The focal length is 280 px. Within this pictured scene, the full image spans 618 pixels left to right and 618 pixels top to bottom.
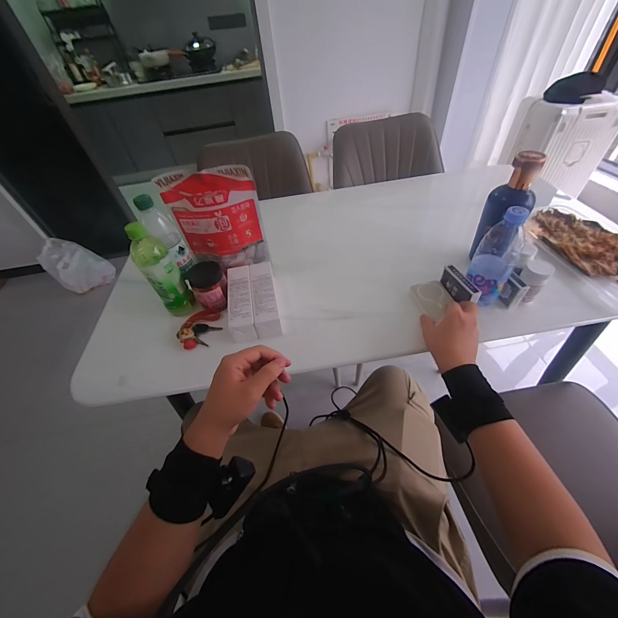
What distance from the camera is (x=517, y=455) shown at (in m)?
0.37

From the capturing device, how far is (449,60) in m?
1.58

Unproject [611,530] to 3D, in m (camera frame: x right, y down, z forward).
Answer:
(0.666, 0.487, 0.621)

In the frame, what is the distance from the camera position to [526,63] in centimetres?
194.4

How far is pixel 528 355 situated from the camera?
1.55 metres

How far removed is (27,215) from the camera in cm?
174.8

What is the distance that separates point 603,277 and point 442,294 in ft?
1.22

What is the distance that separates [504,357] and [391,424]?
1.47 meters

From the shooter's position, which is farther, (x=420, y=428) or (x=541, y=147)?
(x=541, y=147)

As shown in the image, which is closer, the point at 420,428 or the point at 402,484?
the point at 402,484

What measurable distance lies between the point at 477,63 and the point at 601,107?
2.529ft

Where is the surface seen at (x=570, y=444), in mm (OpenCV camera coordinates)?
(667, 345, 721)

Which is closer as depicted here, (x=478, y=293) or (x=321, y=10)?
(x=478, y=293)

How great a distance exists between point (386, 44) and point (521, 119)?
1.01m

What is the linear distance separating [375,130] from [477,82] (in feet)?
3.83

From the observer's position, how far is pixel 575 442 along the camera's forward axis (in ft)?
2.35

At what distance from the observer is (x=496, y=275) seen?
0.54 m

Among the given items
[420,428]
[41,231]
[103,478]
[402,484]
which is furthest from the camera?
[41,231]

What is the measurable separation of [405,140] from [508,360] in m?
1.40

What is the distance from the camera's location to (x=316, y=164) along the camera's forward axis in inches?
74.13

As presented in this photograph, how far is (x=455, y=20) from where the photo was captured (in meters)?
1.49

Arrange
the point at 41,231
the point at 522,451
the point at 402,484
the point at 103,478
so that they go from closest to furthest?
the point at 522,451
the point at 402,484
the point at 103,478
the point at 41,231

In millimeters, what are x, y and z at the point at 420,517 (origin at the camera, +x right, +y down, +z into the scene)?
(180, 337, 456)
